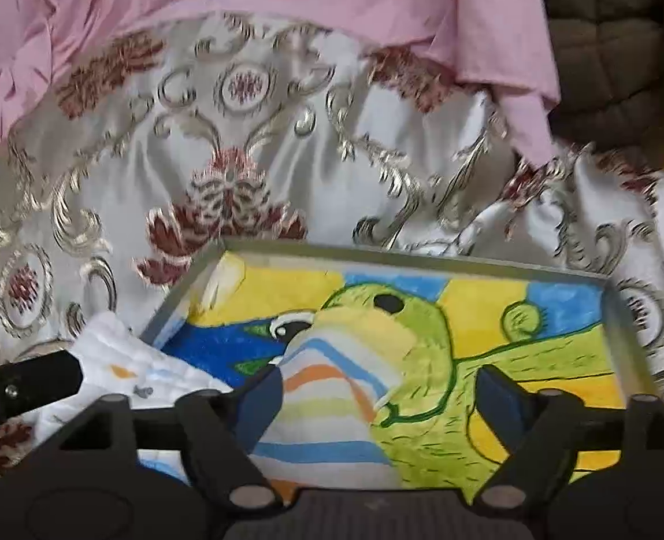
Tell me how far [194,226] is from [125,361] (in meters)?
0.176

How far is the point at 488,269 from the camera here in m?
0.342

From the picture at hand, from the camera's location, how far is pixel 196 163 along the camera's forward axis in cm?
38.0

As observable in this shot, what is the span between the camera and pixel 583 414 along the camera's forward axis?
0.075m

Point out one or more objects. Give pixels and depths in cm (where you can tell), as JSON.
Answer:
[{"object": "brown quilted blanket", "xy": [663, 0]}, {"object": "grey tray", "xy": [614, 328], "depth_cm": 27.9}, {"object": "striped rolled cloth", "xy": [326, 417], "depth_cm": 21.5}]

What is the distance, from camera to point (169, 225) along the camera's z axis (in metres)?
0.375

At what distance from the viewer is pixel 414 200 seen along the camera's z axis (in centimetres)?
38.5

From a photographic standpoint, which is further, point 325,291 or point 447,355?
point 325,291

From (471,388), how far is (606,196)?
252 millimetres

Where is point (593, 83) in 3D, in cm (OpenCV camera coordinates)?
(31.4, -23.2, 41.8)

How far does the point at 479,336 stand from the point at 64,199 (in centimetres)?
39.2

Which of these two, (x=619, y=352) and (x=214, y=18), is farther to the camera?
(x=214, y=18)

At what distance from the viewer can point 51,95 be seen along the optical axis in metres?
0.443

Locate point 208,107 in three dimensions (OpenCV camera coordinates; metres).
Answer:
(-0.127, -0.161, 0.396)

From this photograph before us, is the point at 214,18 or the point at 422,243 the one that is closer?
the point at 422,243

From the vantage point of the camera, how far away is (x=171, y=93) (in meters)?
0.400

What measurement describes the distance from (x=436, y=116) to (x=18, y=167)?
0.455 m

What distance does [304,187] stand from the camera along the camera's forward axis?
1.243ft
